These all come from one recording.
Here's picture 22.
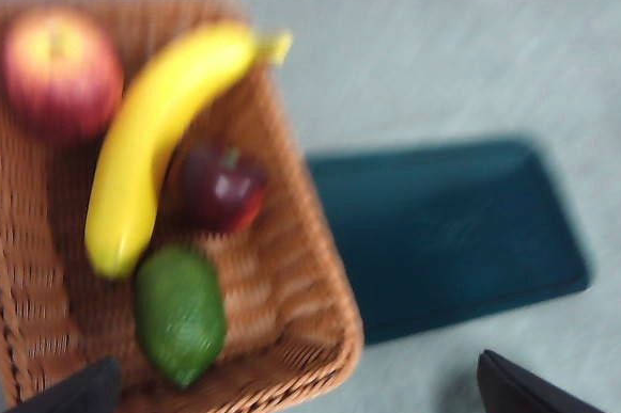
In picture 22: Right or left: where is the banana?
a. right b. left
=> b. left
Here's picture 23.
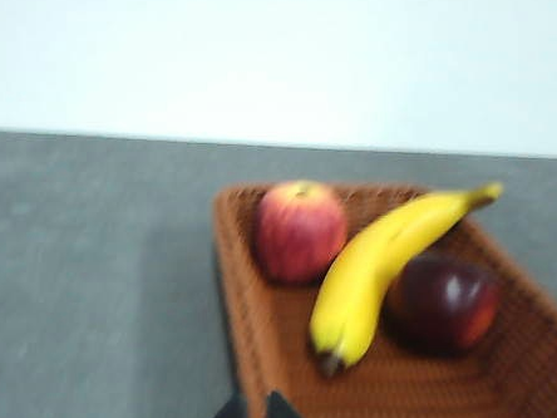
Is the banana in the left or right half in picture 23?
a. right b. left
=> a. right
